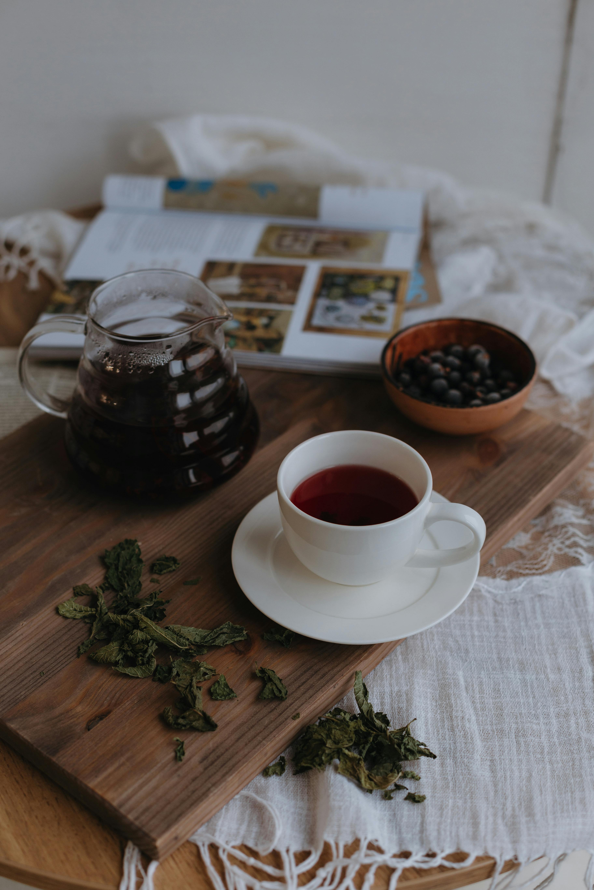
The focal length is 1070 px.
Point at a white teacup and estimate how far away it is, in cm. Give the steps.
Position in the image: (368, 540)
Edges: (277, 482), (478, 549)
Size in pixels = √((478 - 277)² + (549 - 482)²) = 212 px
Real size ≈ 12.7 cm
Distance from the camera = focal length · real size / size in pixels = 1070 · 12.7 / 212 = 64.1 cm
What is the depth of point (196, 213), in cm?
109.3
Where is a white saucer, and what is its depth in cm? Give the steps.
Position in the image: (341, 600)
Edges: (234, 571), (464, 598)
Size in pixels = √((464 - 234)² + (598 - 571)²) = 232 px
Real size ≈ 14.3 cm
Distance from the camera = focal length · real size / size in pixels = 1070 · 14.3 / 232 = 66.0 cm
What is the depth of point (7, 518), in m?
0.742
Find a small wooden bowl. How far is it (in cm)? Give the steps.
Position in the image: (465, 338)
Edges: (381, 365), (534, 379)
Size in pixels = √((534 - 381)² + (379 - 365)²) = 154 px
Real size ≈ 11.7 cm
Distance from the camera = focal length · real size / size in pixels = 1070 · 11.7 / 154 = 81.3 cm
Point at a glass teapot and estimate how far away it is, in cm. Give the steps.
Position in the image: (152, 387)
Edges: (115, 279), (188, 490)
Size in pixels = √((188 - 115)² + (490 - 279)²) = 223 px
Real size ≈ 15.2 cm
Distance from the camera = focal length · real size / size in pixels = 1070 · 15.2 / 223 = 72.9 cm
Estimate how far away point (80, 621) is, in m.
0.669
